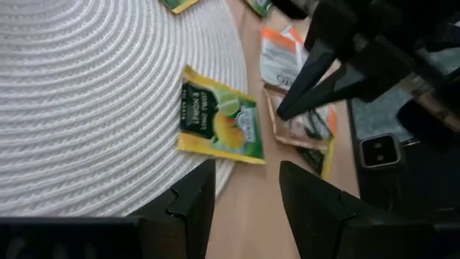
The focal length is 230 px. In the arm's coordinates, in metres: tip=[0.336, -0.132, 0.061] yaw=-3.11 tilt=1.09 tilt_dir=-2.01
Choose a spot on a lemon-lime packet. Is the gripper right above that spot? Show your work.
Lemon-lime packet: pixel (219, 133)
Where the gripper would land: (192, 197)
Gap right in the image ≈ 0.015 m
Gap up in the image ≈ 0.048 m
Image right, in the arm's axes = (cos(yaw), sin(yaw)) = (cos(-3.11), sin(-3.11)) = (-1.000, -0.032)
Image up, in the arm's axes = (-sin(yaw), cos(yaw)) = (0.032, -1.000)
Move = gap right * image right + gap up * image up = 0.015 * (-1.000, -0.032) + 0.048 * (0.032, -1.000) = (-0.013, -0.048) m
New position = tip + move = (0.336, -0.132) + (-0.013, -0.048) = (0.323, -0.180) m
Length of the move = sqrt((-0.013)^2 + (-0.048)^2) = 0.050 m
Lined up (within 0.02 m)? 0.050 >= 0.02, so no
